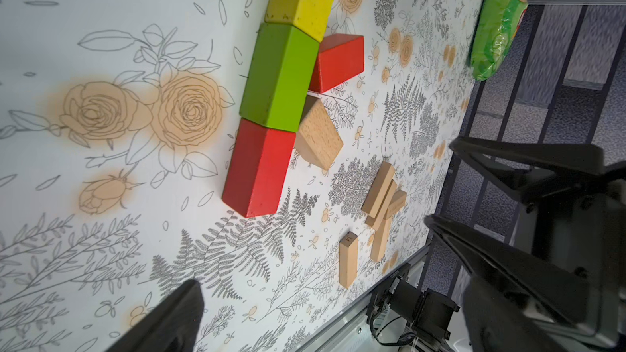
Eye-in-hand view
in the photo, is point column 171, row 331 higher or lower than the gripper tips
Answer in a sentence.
Point column 171, row 331 is lower in the photo.
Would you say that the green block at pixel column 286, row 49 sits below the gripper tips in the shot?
No.
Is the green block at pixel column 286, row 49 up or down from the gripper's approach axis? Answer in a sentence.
For pointing at the green block at pixel column 286, row 49, the required vertical shift in gripper coordinates is up.
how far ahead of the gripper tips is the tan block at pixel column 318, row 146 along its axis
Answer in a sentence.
Counting only the direction the gripper points, the tan block at pixel column 318, row 146 is ahead of the jaw tips by 12.7 cm.
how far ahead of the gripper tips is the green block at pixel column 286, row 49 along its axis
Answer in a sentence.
Counting only the direction the gripper points, the green block at pixel column 286, row 49 is ahead of the jaw tips by 10.8 cm.
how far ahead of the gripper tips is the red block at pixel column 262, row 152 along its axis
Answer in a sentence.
Counting only the direction the gripper points, the red block at pixel column 262, row 152 is ahead of the jaw tips by 8.7 cm.
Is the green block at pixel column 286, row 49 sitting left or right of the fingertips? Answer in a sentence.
To grasp the green block at pixel column 286, row 49, the jaws have to slide left.
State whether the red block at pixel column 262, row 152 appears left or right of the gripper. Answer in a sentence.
For alignment with the red block at pixel column 262, row 152, the direction of travel is left.
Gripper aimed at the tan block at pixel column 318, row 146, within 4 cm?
Yes.
